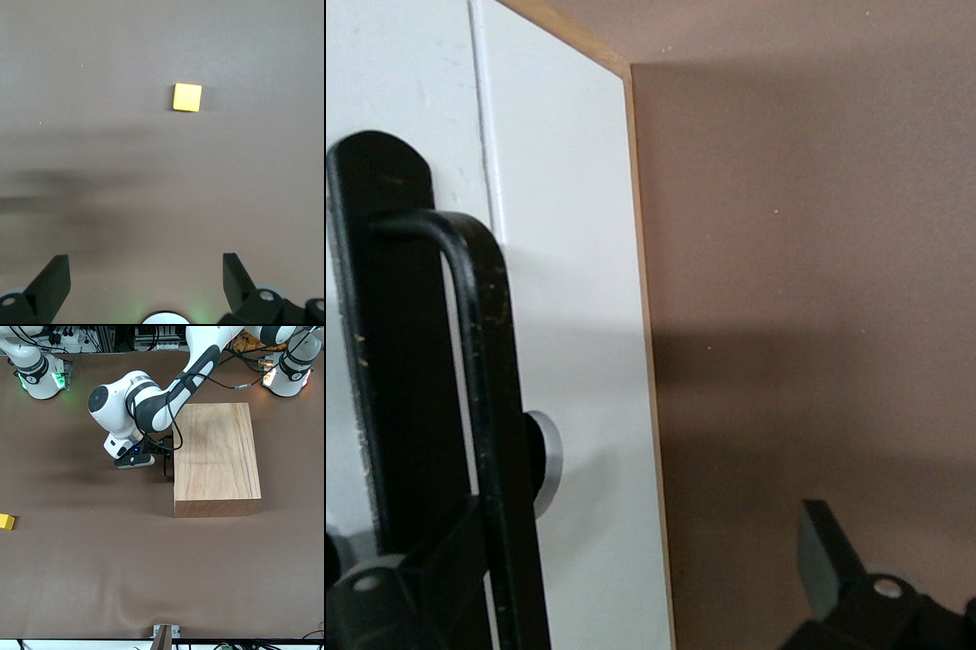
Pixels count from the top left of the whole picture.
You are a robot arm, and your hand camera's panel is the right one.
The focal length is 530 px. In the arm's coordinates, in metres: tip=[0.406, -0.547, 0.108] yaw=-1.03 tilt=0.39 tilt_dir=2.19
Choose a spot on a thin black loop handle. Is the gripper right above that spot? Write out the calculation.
Thin black loop handle: pixel (486, 367)
Where the gripper would land: (745, 423)
Gap right in the image ≈ -0.019 m
Gap up in the image ≈ 0.058 m
Image right, in the arm's axes = (cos(yaw), sin(yaw)) = (cos(-1.03), sin(-1.03)) = (0.515, -0.857)
Image up, in the arm's axes = (-sin(yaw), cos(yaw)) = (0.857, 0.515)
Move = gap right * image right + gap up * image up = -0.019 * (0.515, -0.857) + 0.058 * (0.857, 0.515) = (0.040, 0.046) m
Target = tip + move = (0.406, -0.547) + (0.040, 0.046) = (0.446, -0.501) m
Length of the move = sqrt(0.040^2 + 0.046^2) = 0.061 m
Lined up (within 0.02 m)? 0.061 >= 0.02, so no
